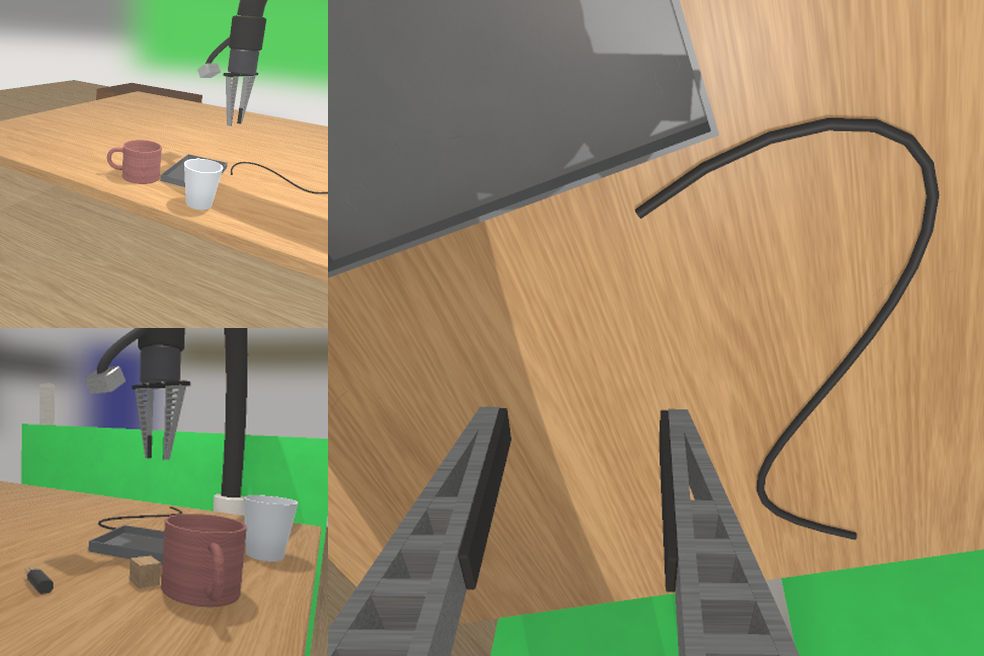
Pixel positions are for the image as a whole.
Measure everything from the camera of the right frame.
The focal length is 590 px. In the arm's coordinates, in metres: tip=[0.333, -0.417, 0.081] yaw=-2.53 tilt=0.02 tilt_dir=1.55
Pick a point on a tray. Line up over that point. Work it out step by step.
Tray: at (435, 109)
Spot straight below the gripper: (611, 196)
Offset right in the picture ≈ -0.064 m
Offset up in the picture ≈ 0.034 m
Picture right, in the arm's axes = (cos(yaw), sin(yaw)) = (cos(-2.53), sin(-2.53)) = (-0.819, -0.574)
Picture up, in the arm's axes = (-sin(yaw), cos(yaw)) = (0.574, -0.819)
Move = offset right × picture right + offset up × picture up = -0.064 × (-0.819, -0.574) + 0.034 × (0.574, -0.819) = (0.072, 0.009) m
Target = tip + move = (0.333, -0.417) + (0.072, 0.009) = (0.405, -0.408) m
Distance to move = √(0.072² + 0.009²) = 0.073 m
Lined up already (within 0.02 m)? 0.073 ≥ 0.02, so no
